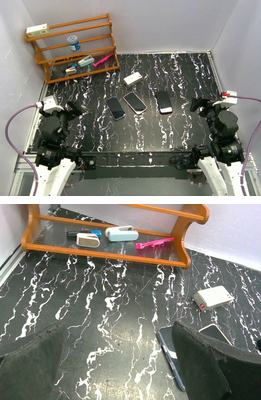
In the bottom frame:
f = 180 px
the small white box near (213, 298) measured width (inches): 2.4
